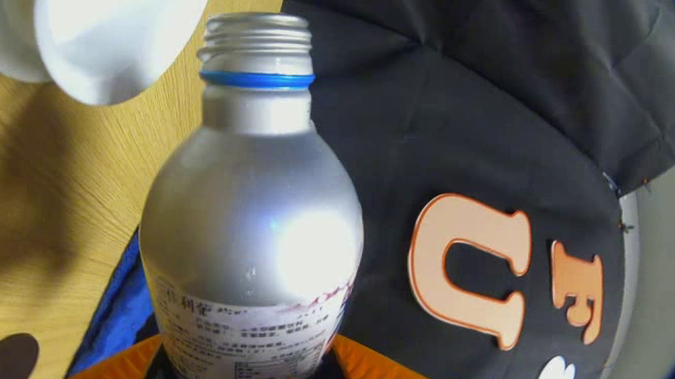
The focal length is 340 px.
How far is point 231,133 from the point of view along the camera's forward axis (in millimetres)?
73

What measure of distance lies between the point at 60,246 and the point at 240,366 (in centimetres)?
14.6

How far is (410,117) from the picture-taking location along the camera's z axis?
595mm

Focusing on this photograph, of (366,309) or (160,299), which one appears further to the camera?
(366,309)

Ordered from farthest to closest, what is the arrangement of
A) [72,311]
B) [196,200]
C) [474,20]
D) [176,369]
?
[474,20]
[72,311]
[176,369]
[196,200]

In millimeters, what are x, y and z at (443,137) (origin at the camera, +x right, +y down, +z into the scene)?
(207, -108, 601)

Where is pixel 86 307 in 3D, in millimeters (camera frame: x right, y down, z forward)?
(-196, 114, 194)

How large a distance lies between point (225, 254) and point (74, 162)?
0.13 m

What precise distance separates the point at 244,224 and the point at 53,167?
122 millimetres

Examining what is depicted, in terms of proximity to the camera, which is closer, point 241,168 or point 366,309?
point 241,168

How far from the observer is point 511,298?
537 millimetres

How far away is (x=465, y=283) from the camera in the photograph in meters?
0.51

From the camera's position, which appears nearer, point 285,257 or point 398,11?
point 285,257

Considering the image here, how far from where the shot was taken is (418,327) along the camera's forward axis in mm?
453

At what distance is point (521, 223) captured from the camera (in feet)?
2.00

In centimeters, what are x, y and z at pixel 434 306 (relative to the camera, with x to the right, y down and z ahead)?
(16.2, 20.1, 47.3)

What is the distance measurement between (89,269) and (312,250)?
21.2cm

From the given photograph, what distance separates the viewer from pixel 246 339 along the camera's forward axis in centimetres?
7.3

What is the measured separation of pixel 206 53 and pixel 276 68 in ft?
0.06

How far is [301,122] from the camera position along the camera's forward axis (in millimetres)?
80

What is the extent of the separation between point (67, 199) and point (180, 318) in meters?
0.12

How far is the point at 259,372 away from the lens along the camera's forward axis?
0.08 m

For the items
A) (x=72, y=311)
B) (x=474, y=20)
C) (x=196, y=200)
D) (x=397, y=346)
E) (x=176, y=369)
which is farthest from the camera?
(x=474, y=20)
